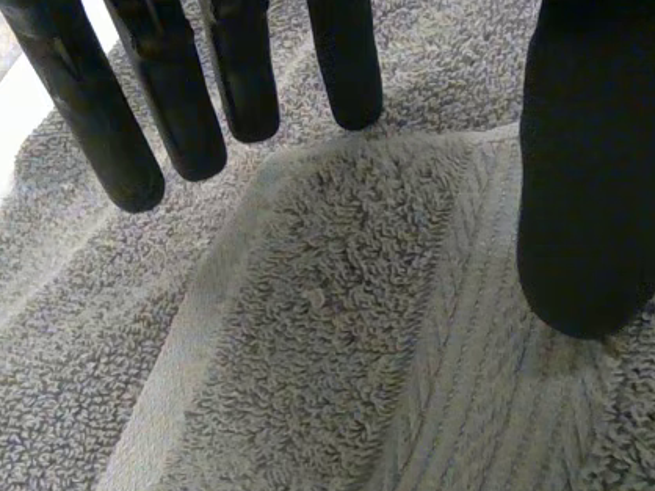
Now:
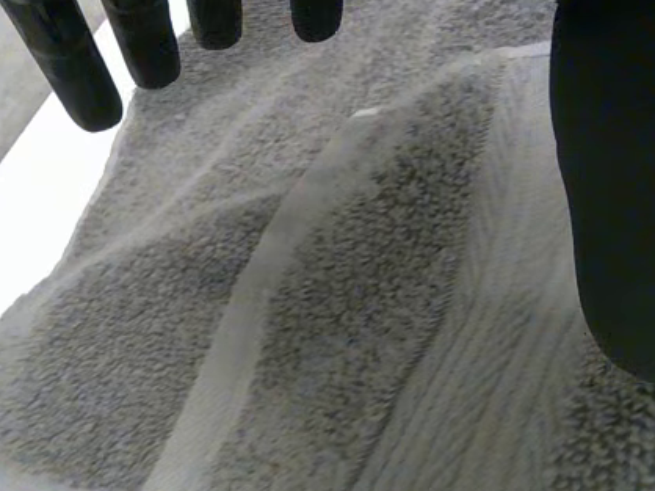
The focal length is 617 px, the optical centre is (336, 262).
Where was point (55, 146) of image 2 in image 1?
out of view
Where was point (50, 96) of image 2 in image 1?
out of view
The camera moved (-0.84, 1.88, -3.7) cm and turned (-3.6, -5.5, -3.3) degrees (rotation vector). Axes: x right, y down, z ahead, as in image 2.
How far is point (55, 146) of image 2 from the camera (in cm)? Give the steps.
Match in image 1: out of view, so can't triangulate
Depth by eye ≈ 53.1 cm
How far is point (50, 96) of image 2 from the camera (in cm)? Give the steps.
Match in image 1: out of view, so can't triangulate
Depth by eye ≈ 62.8 cm
